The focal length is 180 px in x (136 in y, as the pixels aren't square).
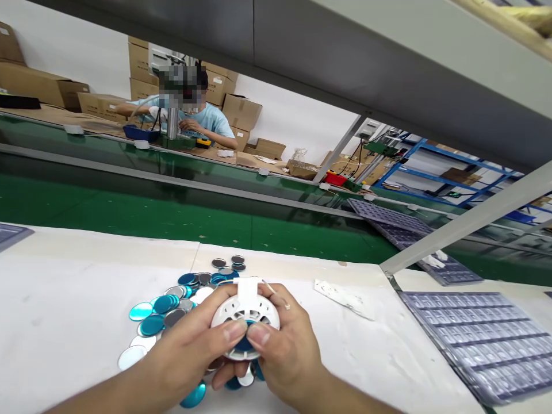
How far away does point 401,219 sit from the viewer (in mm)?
865

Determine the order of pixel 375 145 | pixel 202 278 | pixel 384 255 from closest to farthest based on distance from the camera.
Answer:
1. pixel 202 278
2. pixel 384 255
3. pixel 375 145

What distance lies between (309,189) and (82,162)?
96.4 cm

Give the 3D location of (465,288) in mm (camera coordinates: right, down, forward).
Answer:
(537, 307, 543)

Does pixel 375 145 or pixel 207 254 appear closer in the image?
pixel 207 254

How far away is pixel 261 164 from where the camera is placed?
1.016 meters

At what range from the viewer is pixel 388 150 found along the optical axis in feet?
3.164

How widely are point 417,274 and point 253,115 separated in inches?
94.57

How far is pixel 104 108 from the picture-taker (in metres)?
1.840

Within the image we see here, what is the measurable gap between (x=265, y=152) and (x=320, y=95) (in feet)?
6.633

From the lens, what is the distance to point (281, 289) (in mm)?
204

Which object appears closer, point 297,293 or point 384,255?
point 297,293

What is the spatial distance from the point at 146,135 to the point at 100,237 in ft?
2.481

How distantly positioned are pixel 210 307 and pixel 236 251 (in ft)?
0.732

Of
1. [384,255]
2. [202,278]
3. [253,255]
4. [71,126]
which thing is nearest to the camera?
[202,278]

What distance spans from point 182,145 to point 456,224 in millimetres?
1080

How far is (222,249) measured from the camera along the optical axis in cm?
38.3

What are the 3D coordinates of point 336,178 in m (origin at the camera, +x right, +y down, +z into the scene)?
(0.354, -0.228, 1.099)

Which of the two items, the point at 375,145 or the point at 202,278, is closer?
the point at 202,278

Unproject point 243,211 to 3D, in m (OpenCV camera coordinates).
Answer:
(-0.187, 0.031, 1.024)

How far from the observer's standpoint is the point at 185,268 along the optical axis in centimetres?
32.0

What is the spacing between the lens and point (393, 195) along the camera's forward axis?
1.478m

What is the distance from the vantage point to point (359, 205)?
0.848 m
